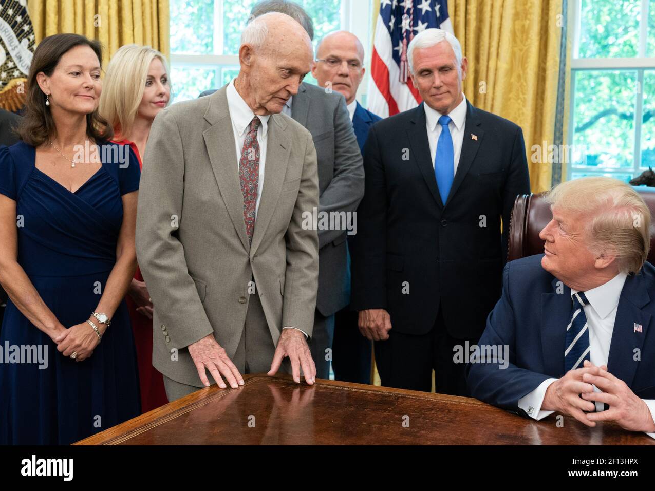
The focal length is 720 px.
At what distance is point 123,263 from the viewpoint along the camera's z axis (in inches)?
104

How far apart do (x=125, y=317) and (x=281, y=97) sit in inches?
42.2

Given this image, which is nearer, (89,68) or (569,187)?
(569,187)

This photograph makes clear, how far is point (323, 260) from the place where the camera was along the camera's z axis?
122 inches

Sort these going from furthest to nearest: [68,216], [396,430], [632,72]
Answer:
[632,72] > [68,216] > [396,430]

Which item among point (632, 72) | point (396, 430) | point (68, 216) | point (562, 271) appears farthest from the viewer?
point (632, 72)

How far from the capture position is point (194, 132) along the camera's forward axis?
87.5 inches

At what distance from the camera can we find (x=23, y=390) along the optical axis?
8.38 feet

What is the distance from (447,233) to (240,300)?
1.12 metres

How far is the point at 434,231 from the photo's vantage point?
304 cm

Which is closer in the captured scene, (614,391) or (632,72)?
(614,391)

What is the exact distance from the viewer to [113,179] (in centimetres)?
265

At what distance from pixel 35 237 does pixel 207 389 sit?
1004mm

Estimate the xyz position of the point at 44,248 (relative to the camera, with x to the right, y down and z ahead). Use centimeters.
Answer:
(-101, 1, 257)

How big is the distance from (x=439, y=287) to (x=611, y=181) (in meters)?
1.13

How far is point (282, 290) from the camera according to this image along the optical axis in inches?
92.1

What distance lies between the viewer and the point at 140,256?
85.1 inches

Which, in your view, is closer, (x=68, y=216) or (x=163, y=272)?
(x=163, y=272)

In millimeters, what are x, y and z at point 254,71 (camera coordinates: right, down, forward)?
(-224, -536, 2213)

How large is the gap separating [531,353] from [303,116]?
1.46m

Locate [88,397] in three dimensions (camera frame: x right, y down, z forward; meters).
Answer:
(-0.86, 0.55, 2.60)

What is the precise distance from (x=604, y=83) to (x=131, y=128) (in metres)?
3.61

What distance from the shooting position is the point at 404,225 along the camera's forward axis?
3.09 meters
